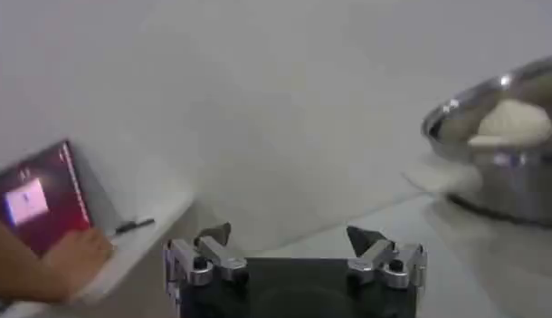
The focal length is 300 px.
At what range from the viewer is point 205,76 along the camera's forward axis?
637 mm

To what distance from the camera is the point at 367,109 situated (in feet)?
2.02

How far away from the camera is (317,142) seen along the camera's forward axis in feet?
2.14

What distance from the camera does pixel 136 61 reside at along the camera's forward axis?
2.121 feet

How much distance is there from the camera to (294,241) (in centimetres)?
72.3

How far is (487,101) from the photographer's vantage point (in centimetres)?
40.5

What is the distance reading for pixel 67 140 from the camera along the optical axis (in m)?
0.72

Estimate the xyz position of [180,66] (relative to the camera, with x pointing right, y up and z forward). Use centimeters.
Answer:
(-20.5, 19.8, 63.8)

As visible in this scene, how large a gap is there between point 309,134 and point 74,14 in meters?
0.57

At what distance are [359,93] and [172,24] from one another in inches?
16.29

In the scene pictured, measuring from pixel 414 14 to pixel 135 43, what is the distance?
0.57 meters

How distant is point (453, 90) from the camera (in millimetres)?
587

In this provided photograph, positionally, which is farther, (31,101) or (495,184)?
(31,101)

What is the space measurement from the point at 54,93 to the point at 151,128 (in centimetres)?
24.6

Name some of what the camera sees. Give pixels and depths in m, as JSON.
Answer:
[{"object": "baozi", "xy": [512, 124], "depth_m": 0.353}, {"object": "steamer", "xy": [512, 183], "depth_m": 0.239}]

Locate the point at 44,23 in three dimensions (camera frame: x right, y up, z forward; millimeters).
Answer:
(-508, 298, 647)

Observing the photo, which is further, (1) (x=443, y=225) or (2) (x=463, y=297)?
(2) (x=463, y=297)
